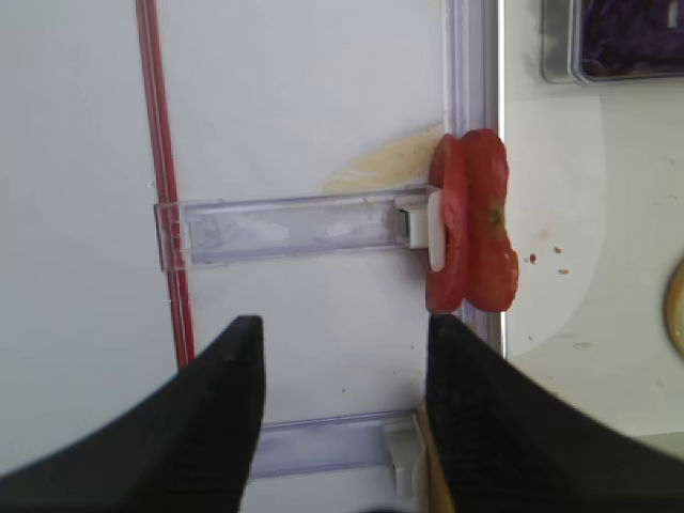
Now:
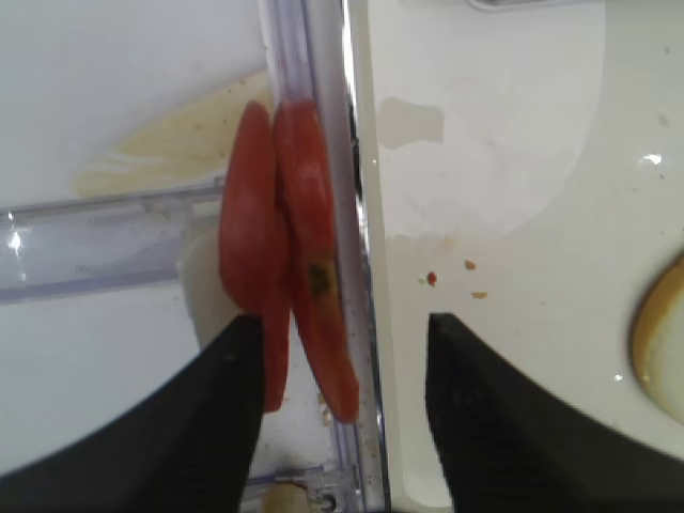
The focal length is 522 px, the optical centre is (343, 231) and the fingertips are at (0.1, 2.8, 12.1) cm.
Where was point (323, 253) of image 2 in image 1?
[500, 202]
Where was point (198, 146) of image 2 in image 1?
[397, 166]
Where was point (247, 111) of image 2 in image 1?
[447, 137]
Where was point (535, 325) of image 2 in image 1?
[602, 296]
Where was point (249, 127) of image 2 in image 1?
[452, 143]
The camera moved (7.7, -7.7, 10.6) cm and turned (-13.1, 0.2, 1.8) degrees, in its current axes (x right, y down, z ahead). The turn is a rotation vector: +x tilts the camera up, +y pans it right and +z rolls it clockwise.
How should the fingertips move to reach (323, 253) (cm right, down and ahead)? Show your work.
Match in image 1: (500, 202)
Lens distortion: small
Corrected for the turn = (500, 202) rotated by (13.1, -0.2, -1.8) degrees = (501, 73)
Shift in y = 73 - 253 = -180 px
Pixels from centre = 73 - 231 = -158 px
Depth = (focal length × move down - pixels from centre × move ahead) / shift = (522 × (-7.7) - (-158) × 10.6) / (-180) = (-4019.4 - (-1674.8)) / (-180) = -2344.6 / (-180) = 13.0 cm
Right of the camera = (x - centre x) × depth / focal length = (323 - 343) × 13.0 / 522 = -0.5 cm
Down from the camera = (y - centre y) × depth / focal length = (253 - 231) × 13.0 / 522 = 0.5 cm
Offset = (right, down, depth) - fingertips = (-0.5, 0.5, 13.0) - (0.1, 2.8, 12.1) = (-0.6, -2.3, 0.9) cm
Between the fingers? no
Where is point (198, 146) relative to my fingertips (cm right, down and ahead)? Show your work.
Match in image 1: (397, 166)
Lens distortion: small
Corrected for the turn = (397, 166) rotated by (13.1, -0.2, -1.8) degrees = (394, 37)
Shift in x = 394 - 198 = 196 px
Pixels from centre = 394 - 343 = 51 px
Depth = (focal length × move right - pixels from centre × move ahead) / shift = (522 × 7.7 - 51 × 10.6) / 196 = (4019.4 - 540.6) / 196 = 3478.8 / 196 = 17.7 cm
Right of the camera = (x - centre x) × depth / focal length = (198 - 343) × 17.7 / 522 = -4.9 cm
Down from the camera = (y - centre y) × depth / focal length = (146 - 231) × 17.7 / 522 = -2.9 cm
Offset = (right, down, depth) - fingertips = (-4.9, -2.9, 17.7) - (0.1, 2.8, 12.1) = (-5.0, -5.7, 5.6) cm
Between the fingers? no
